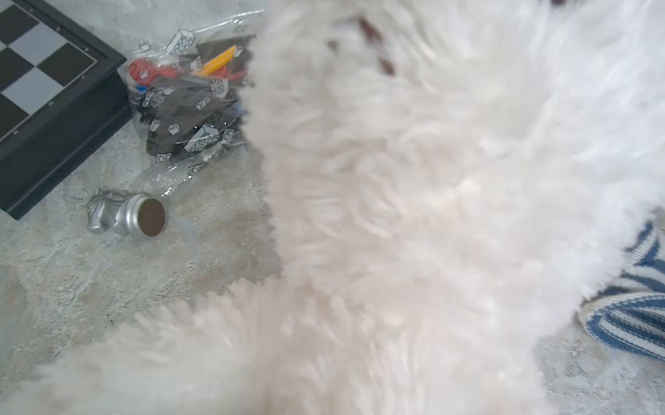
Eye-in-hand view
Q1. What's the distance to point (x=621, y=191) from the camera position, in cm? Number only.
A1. 7.9

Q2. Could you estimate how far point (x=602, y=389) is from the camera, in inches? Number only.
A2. 8.9

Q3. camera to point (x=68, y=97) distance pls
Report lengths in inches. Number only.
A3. 11.4

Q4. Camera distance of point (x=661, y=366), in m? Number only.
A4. 0.232

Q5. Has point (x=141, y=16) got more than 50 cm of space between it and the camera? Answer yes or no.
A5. No.

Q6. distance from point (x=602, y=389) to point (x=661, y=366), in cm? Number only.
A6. 5.0

